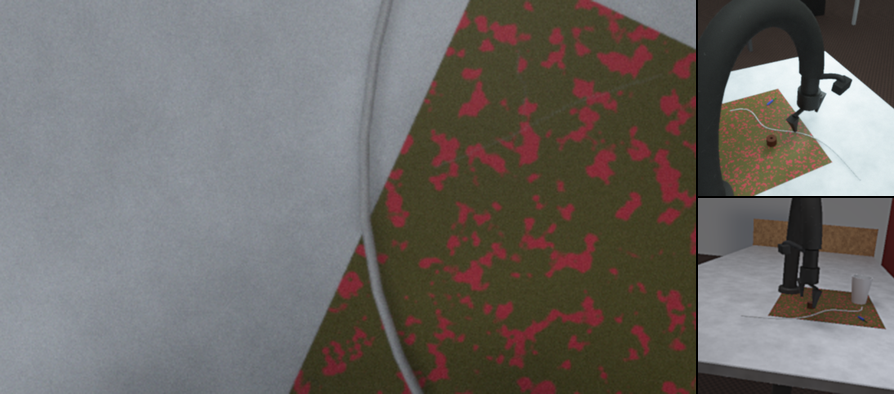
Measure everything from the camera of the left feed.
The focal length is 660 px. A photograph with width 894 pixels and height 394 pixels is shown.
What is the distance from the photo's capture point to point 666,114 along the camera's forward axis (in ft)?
0.628

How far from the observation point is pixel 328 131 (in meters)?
0.196

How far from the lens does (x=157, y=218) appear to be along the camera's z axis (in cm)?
20.2

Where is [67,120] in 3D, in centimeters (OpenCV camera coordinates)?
(-8.2, -2.3, 19.7)

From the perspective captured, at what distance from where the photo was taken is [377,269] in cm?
20.1

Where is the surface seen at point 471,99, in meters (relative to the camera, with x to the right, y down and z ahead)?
(0.036, -0.029, 0.192)

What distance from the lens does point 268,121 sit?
0.195m

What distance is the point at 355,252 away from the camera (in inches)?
7.97

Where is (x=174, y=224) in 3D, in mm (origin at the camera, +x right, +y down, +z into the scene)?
(-52, 8, 203)

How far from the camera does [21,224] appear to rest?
20.4 cm

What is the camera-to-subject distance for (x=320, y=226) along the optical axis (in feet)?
0.662

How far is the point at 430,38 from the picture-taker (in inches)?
7.44
